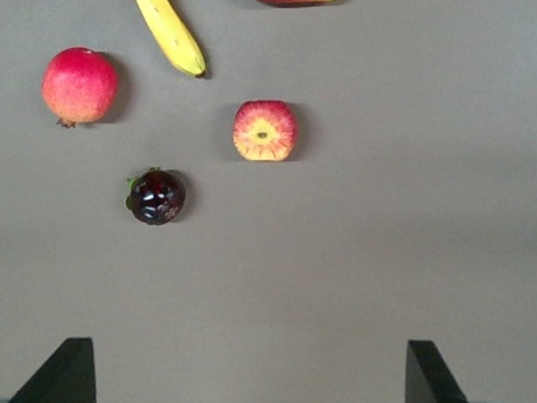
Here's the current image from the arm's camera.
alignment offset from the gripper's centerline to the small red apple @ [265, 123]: left by 0.8 cm, up by 7.3 cm
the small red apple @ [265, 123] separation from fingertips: 38.3 cm
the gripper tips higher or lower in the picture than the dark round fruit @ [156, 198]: lower
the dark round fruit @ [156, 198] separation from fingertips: 42.5 cm
